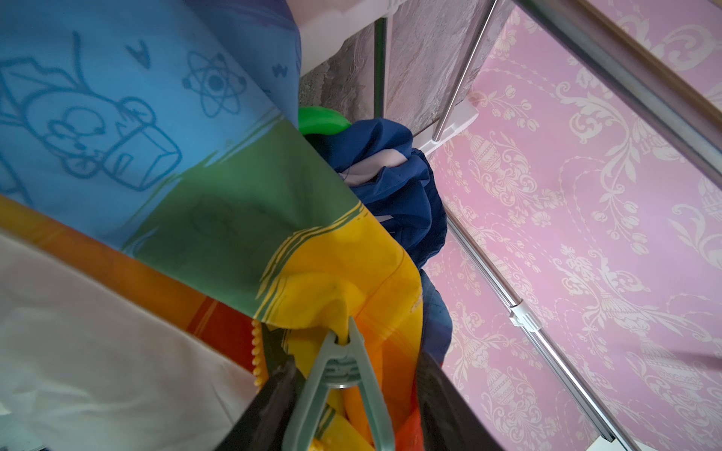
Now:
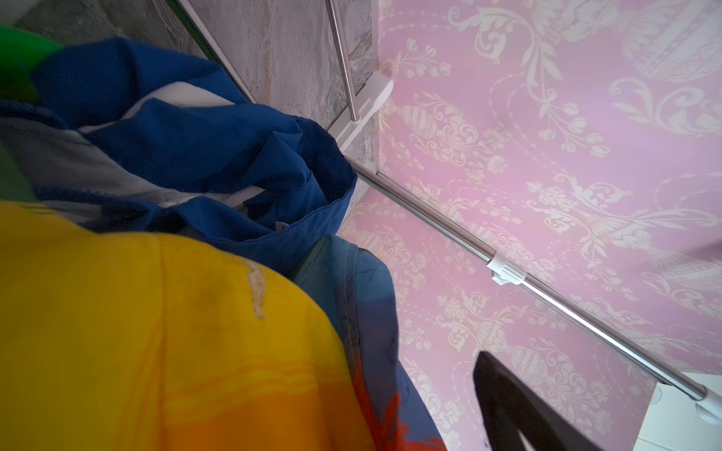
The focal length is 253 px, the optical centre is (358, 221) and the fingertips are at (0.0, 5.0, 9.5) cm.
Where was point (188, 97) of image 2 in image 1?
[394, 160]
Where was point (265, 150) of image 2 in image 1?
[408, 194]
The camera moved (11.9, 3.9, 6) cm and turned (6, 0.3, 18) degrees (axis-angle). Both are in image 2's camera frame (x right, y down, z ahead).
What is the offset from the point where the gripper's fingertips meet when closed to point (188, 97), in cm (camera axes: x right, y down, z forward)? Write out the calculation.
Same point in image 1: (394, 160)
Lens distortion: small
With the camera's turn undone = (394, 160) rotated by (-6, -0.3, -18) degrees = (376, 179)
Disparity in x = 376 - 188 = 188 px
Pixels from centre = 376 - 358 = 18 px
Depth = (focal length * move right - pixels from centre * move ahead) / disparity = (253 * 11.9 - 18 * 6) / 188 = (3010.7 - 108) / 188 = 2902.7 / 188 = 15.4 cm
Right of the camera ~ -10.3 cm
Down from the camera ~ -7.1 cm
From the fingertips = (right, down, depth) - fingertips = (-10.3, -7.1, 15.4) - (0.0, 5.0, 9.5) = (-10.3, -12.1, 5.9) cm
Between the fingers? no
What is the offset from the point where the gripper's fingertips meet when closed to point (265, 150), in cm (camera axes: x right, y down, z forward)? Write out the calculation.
Same point in image 1: (408, 194)
Lens distortion: small
With the camera's turn undone = (408, 194) rotated by (-6, -0.3, -18) degrees = (400, 206)
Disparity in x = 400 - 265 = 135 px
Pixels from centre = 400 - 358 = 42 px
Depth = (focal length * move right - pixels from centre * move ahead) / disparity = (253 * 11.9 - 42 * 6) / 135 = (3010.7 - 252) / 135 = 2758.7 / 135 = 20.4 cm
Right of the camera ~ -7.5 cm
Down from the camera ~ -5.3 cm
From the fingertips = (right, down, depth) - fingertips = (-7.5, -5.3, 20.4) - (0.0, 5.0, 9.5) = (-7.5, -10.3, 10.9) cm
Between the fingers? no
